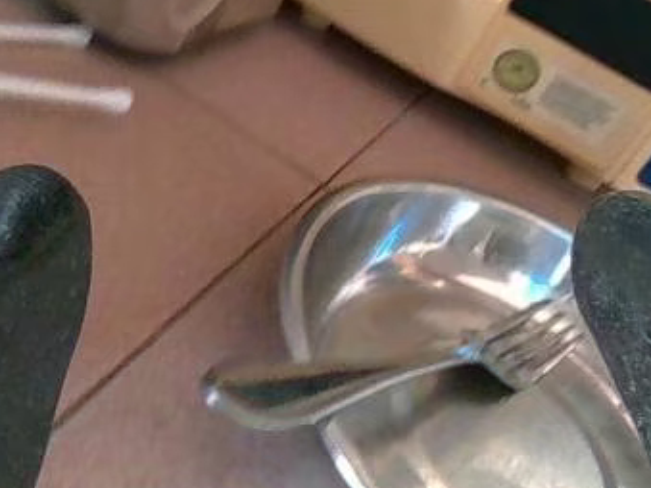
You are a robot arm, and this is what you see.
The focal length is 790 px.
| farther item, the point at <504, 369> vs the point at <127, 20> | point at <127, 20> |
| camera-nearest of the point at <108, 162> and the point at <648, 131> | point at <108, 162> |
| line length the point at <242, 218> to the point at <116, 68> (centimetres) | 8 |
